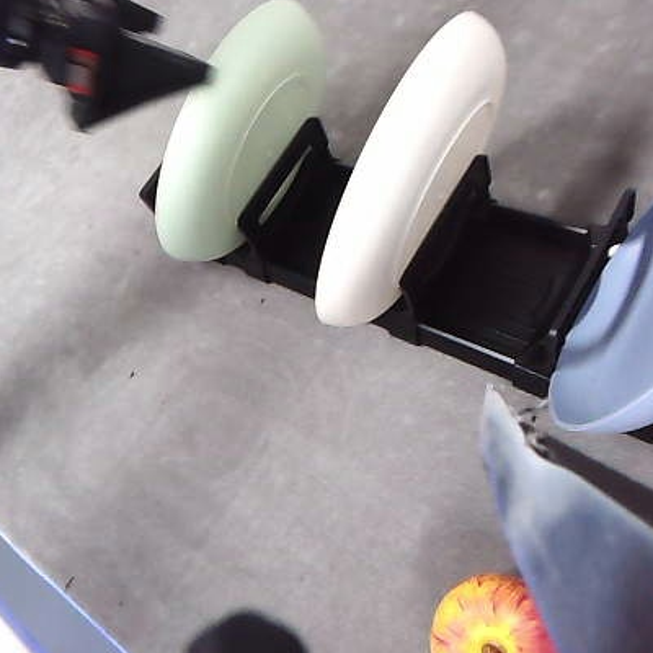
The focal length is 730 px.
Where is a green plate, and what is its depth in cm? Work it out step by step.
Pixel: (240, 133)
Edges: (166, 253), (306, 13)
Size in pixels = √((306 - 166)² + (253 - 13)²) = 278 px
Real size ≈ 18.5 cm
Distance = focal length · real size / size in pixels = 730 · 18.5 / 278 = 48.6 cm
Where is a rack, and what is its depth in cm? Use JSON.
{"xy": [482, 289], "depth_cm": 50.1}
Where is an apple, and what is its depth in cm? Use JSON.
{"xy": [488, 630], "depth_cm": 5.4}
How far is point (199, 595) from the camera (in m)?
0.474
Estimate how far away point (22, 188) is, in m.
0.782
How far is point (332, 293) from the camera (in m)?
0.397
